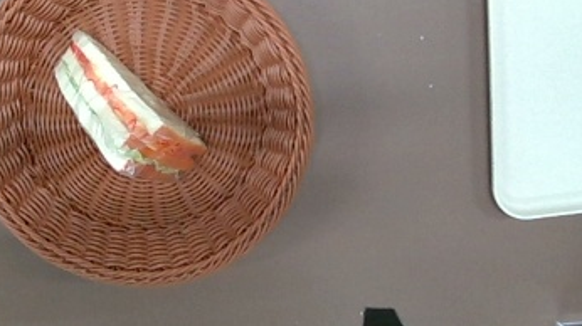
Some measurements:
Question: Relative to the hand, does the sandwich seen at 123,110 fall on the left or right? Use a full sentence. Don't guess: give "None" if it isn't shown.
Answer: Relative to the gripper, the sandwich seen at 123,110 is on the left.

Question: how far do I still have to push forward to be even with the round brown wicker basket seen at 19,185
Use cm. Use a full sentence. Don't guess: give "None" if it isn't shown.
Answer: Counting only the direction the gripper points, the round brown wicker basket seen at 19,185 is ahead of the jaw tips by 40.9 centimeters.

